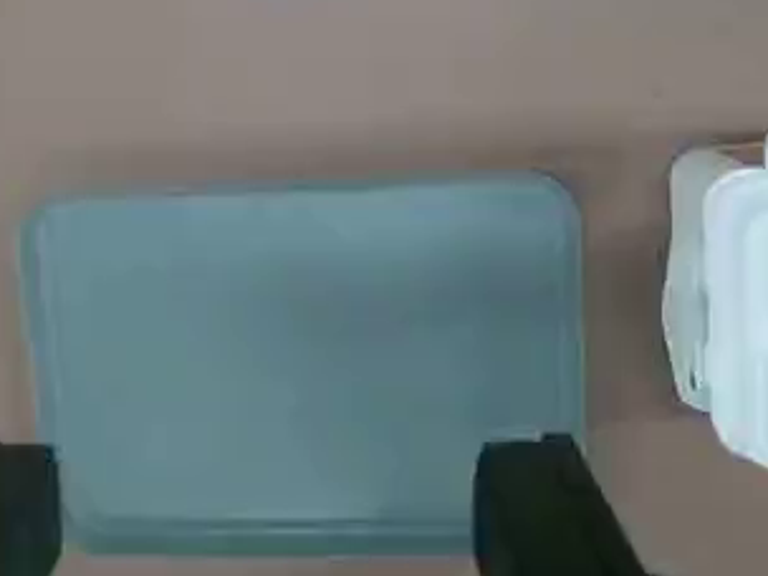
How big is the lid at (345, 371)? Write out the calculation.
True span: about 34.9 cm
Endpoints: (40, 388), (582, 358)
Span in pixels = sqrt((582 - 40)^2 + (388 - 358)^2) = 543 px
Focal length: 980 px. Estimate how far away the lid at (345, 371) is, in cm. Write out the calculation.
Distance = focal length * true span / span in pixels = 980 * 34.9 / 543 = 63.0 cm
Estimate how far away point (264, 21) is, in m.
0.592
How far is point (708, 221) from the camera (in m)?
0.481
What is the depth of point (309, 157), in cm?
60.4
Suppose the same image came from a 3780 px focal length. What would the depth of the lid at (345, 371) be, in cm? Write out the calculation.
Distance = focal length * true span / span in pixels = 3780 * 34.9 / 543 = 243.0 cm
